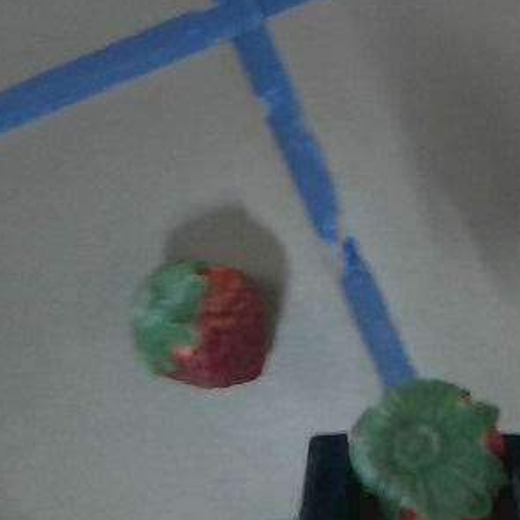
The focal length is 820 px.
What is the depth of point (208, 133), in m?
0.21
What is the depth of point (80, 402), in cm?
23.0
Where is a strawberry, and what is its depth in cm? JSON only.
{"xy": [201, 325], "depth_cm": 19.0}
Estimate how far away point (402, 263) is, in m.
0.21
